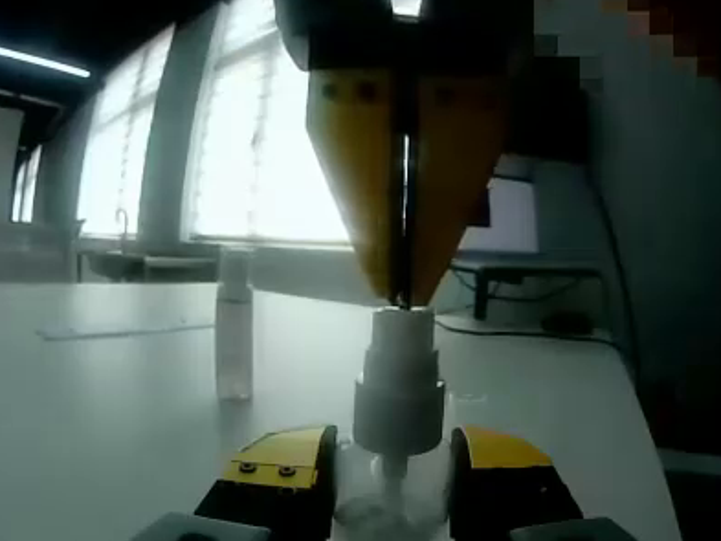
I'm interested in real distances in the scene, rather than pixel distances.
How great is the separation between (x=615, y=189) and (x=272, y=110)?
1.539m

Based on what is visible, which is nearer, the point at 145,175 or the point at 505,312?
the point at 505,312

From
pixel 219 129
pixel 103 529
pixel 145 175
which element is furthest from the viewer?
pixel 145 175

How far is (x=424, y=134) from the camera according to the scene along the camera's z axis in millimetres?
81

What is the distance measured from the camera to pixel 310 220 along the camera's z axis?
163.2 centimetres

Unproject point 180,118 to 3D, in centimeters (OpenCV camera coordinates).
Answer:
(-114.9, -95.8, 217.0)

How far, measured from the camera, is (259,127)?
71.26 inches

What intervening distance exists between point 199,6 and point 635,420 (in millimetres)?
3155

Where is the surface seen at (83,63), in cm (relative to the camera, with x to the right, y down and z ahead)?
(-266.1, -193.8, 263.2)

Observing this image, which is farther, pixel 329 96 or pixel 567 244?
pixel 567 244

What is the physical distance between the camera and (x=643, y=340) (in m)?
0.809

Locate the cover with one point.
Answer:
(235, 272)

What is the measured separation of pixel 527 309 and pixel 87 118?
4.239 metres

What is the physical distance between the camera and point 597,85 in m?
0.870

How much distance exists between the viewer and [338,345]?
0.522 metres

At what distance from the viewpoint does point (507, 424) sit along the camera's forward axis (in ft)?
0.868

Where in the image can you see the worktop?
[15,406]

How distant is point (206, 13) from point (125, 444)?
2866mm

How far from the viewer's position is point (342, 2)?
7.7cm
